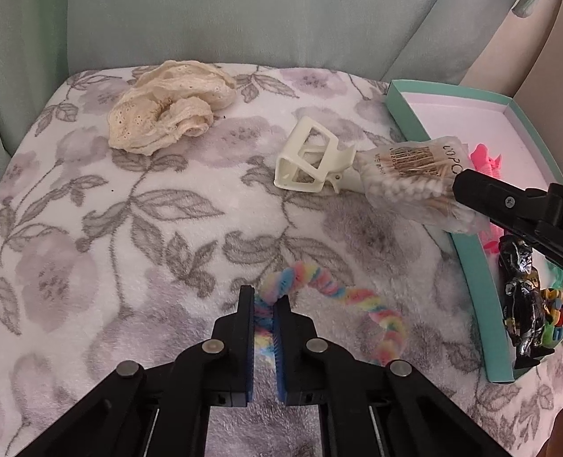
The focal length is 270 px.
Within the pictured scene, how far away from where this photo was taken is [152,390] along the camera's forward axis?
59mm

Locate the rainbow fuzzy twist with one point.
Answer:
(358, 296)

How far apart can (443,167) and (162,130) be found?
0.576 ft

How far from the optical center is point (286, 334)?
0.084m

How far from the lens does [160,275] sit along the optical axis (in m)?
0.144

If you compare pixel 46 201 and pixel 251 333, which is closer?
pixel 251 333

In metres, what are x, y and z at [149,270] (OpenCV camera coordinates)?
(-0.076, 0.025, 0.144)

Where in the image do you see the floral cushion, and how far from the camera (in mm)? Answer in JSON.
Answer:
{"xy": [82, 229], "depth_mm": 146}

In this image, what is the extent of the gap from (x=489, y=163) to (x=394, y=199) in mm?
153

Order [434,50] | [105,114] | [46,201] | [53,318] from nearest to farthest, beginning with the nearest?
[53,318] < [46,201] < [105,114] < [434,50]

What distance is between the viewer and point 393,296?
6.36 inches

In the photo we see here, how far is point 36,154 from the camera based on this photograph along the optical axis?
167 mm

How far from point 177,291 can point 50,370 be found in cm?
9.7

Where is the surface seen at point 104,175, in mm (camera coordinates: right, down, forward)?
(-131, -39, 170)

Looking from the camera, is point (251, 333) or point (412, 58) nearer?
point (251, 333)

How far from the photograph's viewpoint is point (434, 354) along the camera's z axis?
0.145 meters

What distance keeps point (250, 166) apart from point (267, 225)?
52 millimetres

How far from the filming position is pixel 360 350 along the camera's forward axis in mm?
141

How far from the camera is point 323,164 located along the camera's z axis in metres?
0.178
